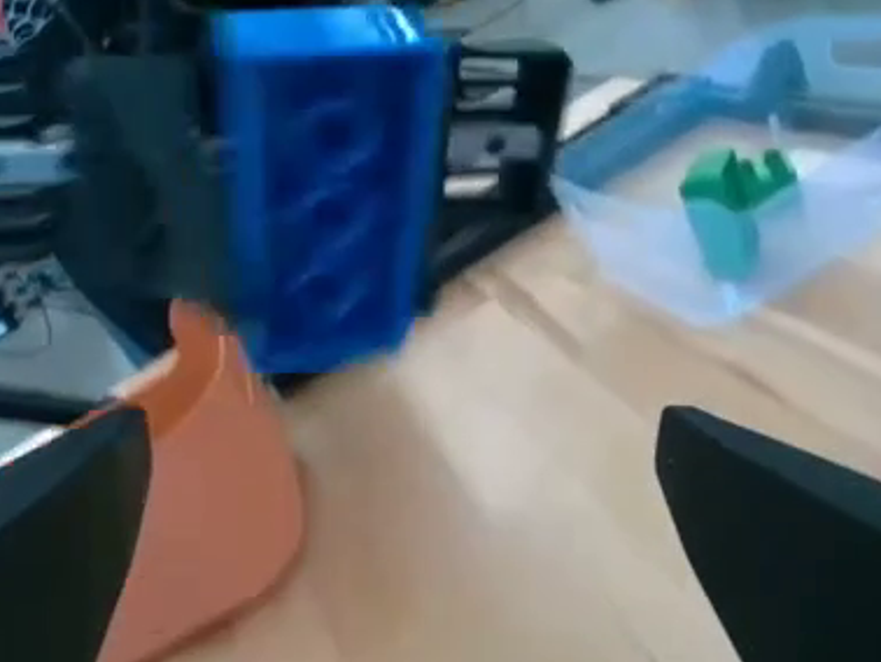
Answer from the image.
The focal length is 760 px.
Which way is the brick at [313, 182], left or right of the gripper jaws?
Left.

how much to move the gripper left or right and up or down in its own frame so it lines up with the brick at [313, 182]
Left: 1.6 cm, then up: 2.9 cm.

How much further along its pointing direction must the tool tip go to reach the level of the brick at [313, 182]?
3.2 cm.

